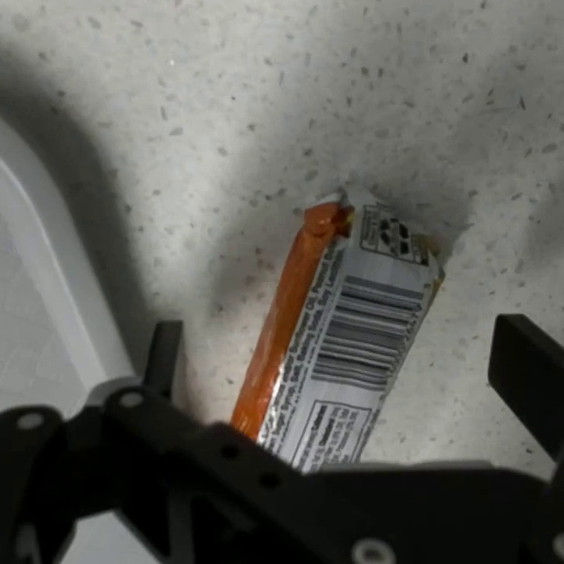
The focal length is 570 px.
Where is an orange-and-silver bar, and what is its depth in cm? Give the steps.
Location: (350, 328)
Endpoints: (270, 307), (405, 357)
Size in pixels = √((405 − 270)² + (357 − 307)²) = 144 px
Real size ≈ 4.2 cm
Depth = focal length × real size ÷ size in pixels = 570 × 4.2 ÷ 144 = 16.6 cm
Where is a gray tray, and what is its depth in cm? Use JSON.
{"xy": [57, 251], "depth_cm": 14.9}
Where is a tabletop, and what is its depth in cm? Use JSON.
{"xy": [234, 117], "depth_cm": 16.1}
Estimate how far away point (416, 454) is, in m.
0.21
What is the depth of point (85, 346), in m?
0.16
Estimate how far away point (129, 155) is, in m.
0.16
